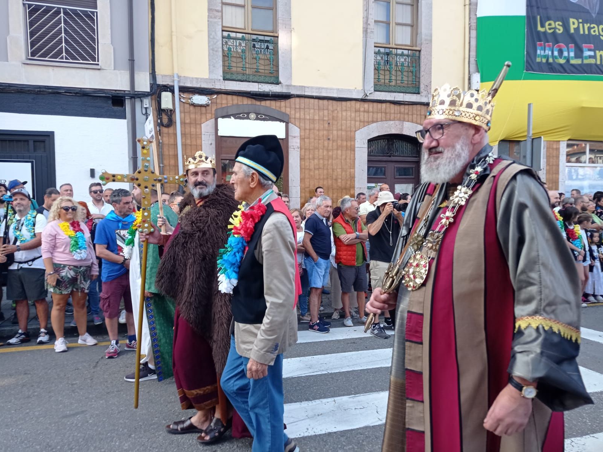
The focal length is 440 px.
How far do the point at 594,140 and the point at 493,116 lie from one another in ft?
13.8

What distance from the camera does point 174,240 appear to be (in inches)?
135

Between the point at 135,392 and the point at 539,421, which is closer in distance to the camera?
the point at 539,421

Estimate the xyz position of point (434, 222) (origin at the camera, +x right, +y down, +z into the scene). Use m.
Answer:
(0.58, -0.02, 1.93)

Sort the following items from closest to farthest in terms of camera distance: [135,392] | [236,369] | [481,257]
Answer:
1. [481,257]
2. [236,369]
3. [135,392]

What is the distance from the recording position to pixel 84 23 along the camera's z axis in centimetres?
993

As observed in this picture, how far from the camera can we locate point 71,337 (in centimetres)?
603

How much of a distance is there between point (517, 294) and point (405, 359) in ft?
1.83

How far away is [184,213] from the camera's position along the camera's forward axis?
3564 mm

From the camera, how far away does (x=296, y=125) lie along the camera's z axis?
11.5 metres

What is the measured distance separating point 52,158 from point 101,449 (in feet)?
27.5

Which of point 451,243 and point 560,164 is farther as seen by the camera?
point 560,164

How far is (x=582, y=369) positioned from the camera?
4.74 metres

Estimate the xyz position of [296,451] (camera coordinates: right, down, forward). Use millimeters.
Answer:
(-35, 1571, 3055)

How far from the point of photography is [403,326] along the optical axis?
1911mm

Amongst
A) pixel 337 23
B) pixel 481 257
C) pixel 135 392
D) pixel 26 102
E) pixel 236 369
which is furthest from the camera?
pixel 337 23

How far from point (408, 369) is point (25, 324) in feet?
19.0

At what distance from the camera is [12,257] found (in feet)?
19.7

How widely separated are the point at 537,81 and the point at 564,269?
13329 mm

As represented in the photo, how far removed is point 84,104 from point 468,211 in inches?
407

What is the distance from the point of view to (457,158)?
1.88 metres

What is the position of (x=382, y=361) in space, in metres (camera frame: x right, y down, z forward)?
(0.92, 1.54, 4.97)
